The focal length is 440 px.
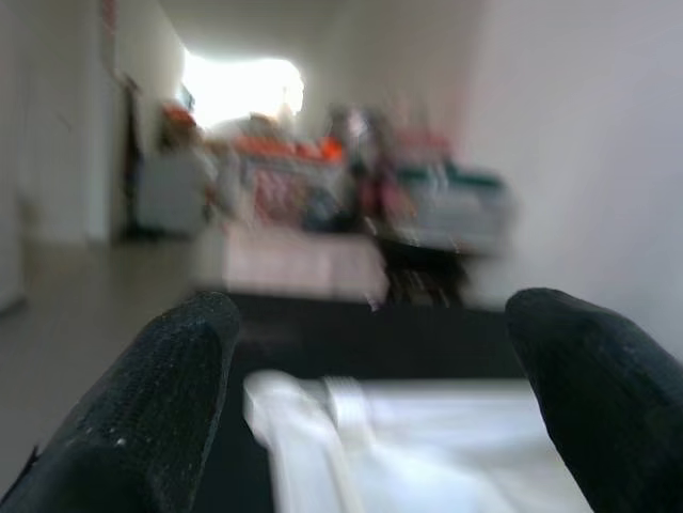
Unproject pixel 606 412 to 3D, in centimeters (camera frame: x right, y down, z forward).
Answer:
(4.1, 2.4, 6.8)

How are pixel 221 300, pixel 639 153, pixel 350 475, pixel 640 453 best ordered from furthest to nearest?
pixel 639 153, pixel 350 475, pixel 221 300, pixel 640 453

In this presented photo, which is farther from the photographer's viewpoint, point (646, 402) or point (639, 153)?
point (639, 153)

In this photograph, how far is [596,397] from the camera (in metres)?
0.070

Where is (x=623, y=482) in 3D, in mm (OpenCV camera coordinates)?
(41, 34, 64)

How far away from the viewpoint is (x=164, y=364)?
0.067 m

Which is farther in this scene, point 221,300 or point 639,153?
point 639,153

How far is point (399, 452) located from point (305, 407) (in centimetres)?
9.7

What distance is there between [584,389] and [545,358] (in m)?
0.011

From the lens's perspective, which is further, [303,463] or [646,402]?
[303,463]

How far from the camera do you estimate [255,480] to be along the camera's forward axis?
0.353 m

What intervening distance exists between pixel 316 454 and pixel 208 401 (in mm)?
321

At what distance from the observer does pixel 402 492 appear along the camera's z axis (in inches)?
13.57

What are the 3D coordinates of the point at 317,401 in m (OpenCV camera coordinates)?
(-0.028, 0.143, 0.429)

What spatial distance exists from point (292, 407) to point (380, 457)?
9.4 cm

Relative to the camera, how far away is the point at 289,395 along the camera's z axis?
16.95 inches

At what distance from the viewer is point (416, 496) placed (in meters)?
0.344

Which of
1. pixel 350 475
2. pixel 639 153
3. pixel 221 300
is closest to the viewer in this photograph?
pixel 221 300

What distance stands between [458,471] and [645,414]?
353 mm

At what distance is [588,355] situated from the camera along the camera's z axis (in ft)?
0.237

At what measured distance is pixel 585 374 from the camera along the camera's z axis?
7.2 cm

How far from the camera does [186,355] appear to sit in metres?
0.071
